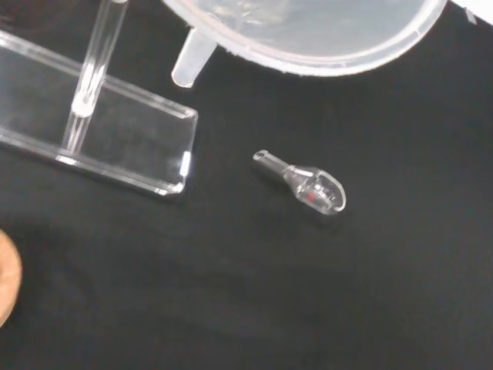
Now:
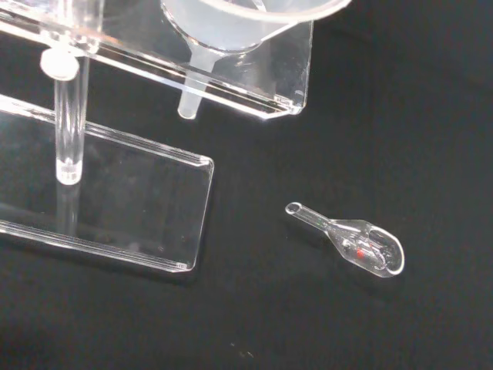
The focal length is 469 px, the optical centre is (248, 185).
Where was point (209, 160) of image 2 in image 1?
[194, 112]
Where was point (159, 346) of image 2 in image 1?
[155, 246]
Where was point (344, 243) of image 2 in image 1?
[298, 188]
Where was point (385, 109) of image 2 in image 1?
[330, 93]
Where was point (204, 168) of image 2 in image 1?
[188, 119]
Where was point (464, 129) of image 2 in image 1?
[391, 115]
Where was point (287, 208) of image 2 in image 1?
[255, 155]
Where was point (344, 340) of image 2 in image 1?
[299, 257]
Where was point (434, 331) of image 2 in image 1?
[367, 258]
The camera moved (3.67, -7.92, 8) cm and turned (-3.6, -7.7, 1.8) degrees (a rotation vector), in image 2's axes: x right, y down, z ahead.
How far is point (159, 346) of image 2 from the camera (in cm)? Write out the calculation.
Match in image 1: (155, 246)
Lens distortion: small
Without the rotation = (155, 246) rotated by (3.6, 7.7, -1.8) degrees = (221, 217)
Shift in y = 217 - 346 = -129 px
Pixels from centre = 217 - 185 = 32 px
Depth = (focal length * move down - pixels from centre * move ahead) / shift = (469 * (-7.92) - 32 * 8) / (-129) = (-3714.48 - 256) / (-129) = -3970.48 / (-129) = 30.8 cm
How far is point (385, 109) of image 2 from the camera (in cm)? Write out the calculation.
Match in image 1: (330, 93)
Lens distortion: small
Without the rotation = (330, 93) rotated by (3.6, 7.7, -1.8) degrees = (395, 55)
Shift in y = 55 - 109 = -54 px
Pixels from centre = 55 - 185 = -130 px
Depth = (focal length * move down - pixels from centre * move ahead) / shift = (469 * (-7.92) - (-130) * 8) / (-54) = (-3714.48 - (-1040)) / (-54) = -2674.48 / (-54) = 49.5 cm
